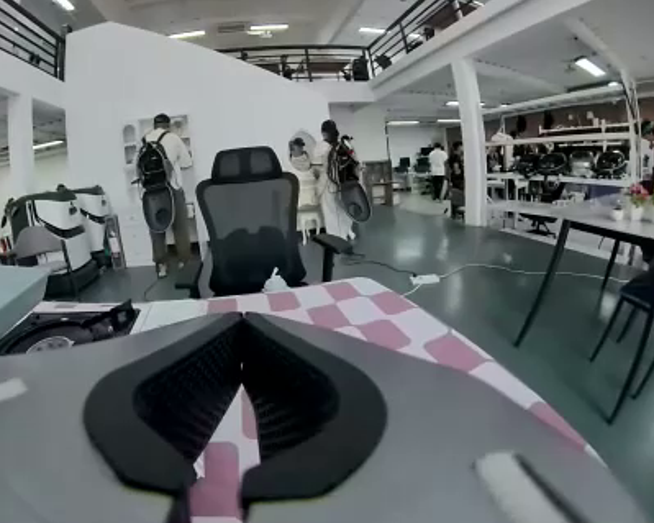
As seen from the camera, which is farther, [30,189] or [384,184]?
[384,184]

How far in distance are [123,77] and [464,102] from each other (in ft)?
15.596

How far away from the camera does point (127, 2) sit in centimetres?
259.3

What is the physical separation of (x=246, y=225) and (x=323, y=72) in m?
5.042

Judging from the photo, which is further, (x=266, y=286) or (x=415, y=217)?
(x=415, y=217)

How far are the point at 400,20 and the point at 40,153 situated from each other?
8299mm

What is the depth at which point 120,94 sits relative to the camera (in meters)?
2.023

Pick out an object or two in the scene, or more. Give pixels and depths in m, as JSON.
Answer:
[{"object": "burner", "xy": [63, 333], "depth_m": 0.230}]

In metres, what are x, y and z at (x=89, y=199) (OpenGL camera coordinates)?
(-2.847, 0.619, -2.044)

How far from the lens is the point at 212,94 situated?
251.4 cm

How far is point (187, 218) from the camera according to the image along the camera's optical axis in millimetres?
2299

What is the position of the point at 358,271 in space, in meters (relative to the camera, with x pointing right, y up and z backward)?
(0.313, -0.101, -2.622)

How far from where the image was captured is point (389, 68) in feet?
12.609

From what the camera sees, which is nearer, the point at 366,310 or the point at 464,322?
the point at 366,310

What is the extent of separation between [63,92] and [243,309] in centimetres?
440.0

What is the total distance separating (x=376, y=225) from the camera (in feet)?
14.287

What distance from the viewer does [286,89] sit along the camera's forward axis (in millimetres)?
2879

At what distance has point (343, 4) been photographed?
4.293 metres
